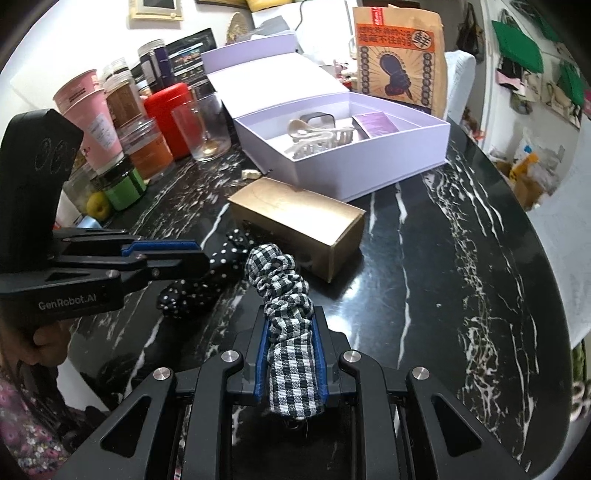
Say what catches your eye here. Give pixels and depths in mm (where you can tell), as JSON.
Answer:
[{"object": "clear glass", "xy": [203, 129]}, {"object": "black marble table", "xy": [443, 259], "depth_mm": 150}, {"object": "lilac gift box", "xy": [369, 163], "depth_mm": 190}, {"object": "red canister", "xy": [172, 111], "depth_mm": 273}, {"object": "dark translucent clip", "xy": [318, 118], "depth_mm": 292}, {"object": "gold cardboard box", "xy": [296, 222], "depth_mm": 147}]

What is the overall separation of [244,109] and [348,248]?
0.983ft

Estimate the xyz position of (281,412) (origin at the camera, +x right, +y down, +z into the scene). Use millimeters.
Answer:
(-4, 63, 73)

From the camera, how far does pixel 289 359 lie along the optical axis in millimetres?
85

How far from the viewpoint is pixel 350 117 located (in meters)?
0.37

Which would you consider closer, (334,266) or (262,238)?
(334,266)

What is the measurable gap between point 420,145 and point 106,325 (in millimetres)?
379

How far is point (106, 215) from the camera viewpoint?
0.30m

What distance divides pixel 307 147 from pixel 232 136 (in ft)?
0.77

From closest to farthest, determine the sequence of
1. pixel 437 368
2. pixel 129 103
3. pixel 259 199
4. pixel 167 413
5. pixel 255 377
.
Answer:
pixel 167 413, pixel 255 377, pixel 437 368, pixel 259 199, pixel 129 103

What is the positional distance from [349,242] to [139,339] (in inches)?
7.29

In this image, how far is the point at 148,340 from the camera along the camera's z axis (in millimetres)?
148

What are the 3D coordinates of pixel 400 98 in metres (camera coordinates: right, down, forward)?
(0.186, -0.261, 0.287)

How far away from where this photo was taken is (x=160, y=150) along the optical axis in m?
0.33

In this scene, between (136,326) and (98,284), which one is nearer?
(98,284)

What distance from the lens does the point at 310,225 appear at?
14.3 cm

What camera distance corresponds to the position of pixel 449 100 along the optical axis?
39.9 centimetres

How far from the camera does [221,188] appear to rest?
0.902ft
